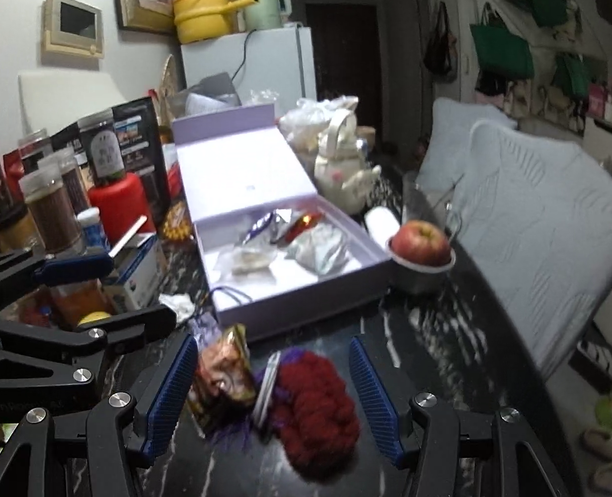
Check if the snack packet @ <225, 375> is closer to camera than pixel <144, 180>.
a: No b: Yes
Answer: b
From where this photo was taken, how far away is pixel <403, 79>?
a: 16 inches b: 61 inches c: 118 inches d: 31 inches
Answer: c
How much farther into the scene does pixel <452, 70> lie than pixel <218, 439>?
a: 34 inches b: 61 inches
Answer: b
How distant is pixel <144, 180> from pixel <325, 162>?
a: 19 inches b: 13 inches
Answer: b
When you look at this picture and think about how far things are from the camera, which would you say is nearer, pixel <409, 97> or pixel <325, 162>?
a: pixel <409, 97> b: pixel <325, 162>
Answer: b
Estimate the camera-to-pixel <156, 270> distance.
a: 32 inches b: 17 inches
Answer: b
